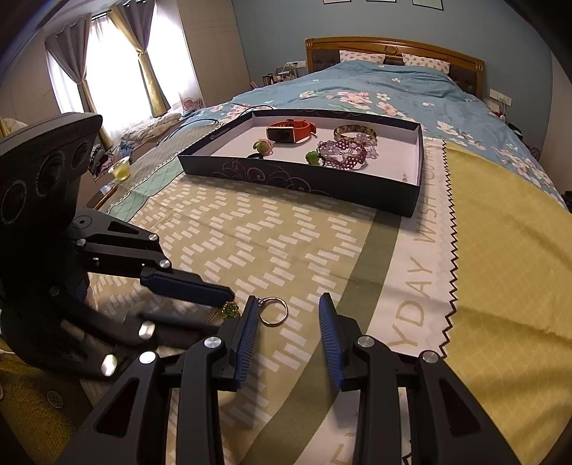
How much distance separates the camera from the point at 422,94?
902 mm

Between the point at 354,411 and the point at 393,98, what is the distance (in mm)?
1049

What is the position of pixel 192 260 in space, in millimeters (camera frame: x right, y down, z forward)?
(-79, 11, 173)

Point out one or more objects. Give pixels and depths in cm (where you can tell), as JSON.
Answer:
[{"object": "silver key ring", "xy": [274, 311]}, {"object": "orange watch", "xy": [290, 132], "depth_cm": 27.3}, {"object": "wooden headboard", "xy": [393, 45]}, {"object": "gold bangle", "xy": [354, 132]}, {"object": "small cup", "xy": [122, 170], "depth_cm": 34.2}, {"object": "blue floral quilt", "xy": [375, 86], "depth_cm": 83.2}]

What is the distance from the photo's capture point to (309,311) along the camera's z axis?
0.130m

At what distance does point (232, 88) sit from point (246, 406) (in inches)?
120.68

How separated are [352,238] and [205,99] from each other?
269.9 centimetres

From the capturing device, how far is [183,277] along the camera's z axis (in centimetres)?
12.5

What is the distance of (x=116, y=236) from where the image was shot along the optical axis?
117 mm

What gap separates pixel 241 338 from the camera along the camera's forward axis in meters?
0.086

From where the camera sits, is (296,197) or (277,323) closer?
(277,323)

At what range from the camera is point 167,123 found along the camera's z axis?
1.780 m

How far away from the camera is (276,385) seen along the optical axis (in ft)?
0.336

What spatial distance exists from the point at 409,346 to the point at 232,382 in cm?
9.7

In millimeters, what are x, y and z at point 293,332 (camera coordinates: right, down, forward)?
(4, 50, 123)

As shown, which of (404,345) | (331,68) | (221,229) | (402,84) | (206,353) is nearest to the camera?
(206,353)

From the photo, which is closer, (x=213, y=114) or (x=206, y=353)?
(x=206, y=353)

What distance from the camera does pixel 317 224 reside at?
0.585ft
